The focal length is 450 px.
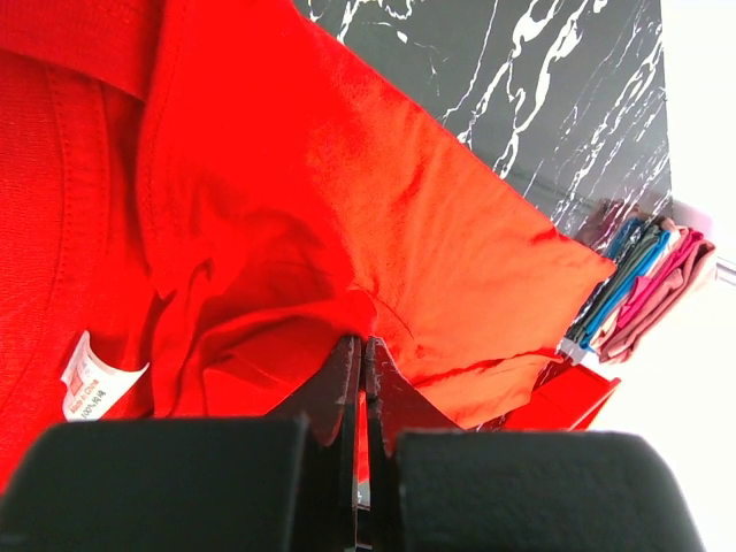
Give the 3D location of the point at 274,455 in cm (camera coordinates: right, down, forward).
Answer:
(-0.7, 1.3, 3.3)

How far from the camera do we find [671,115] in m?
0.439

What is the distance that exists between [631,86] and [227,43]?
337 millimetres

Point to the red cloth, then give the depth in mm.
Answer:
(345, 230), 192 mm

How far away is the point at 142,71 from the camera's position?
0.355 ft

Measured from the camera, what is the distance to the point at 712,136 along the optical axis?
434 mm

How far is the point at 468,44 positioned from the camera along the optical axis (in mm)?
196

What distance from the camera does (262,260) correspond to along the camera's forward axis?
0.169 meters

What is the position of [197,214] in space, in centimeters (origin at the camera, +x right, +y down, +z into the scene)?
(-5.4, -2.0, 13.9)

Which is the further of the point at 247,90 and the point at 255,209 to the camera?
the point at 255,209

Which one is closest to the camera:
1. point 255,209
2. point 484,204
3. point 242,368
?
point 255,209

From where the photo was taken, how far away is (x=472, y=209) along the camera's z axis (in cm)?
25.9

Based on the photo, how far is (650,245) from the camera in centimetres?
64.8

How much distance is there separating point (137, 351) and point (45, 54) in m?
0.089

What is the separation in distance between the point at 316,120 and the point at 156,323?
0.088m

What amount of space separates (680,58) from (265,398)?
40.5 centimetres

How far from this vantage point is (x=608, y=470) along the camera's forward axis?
3.2cm

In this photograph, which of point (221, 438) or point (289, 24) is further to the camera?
point (289, 24)
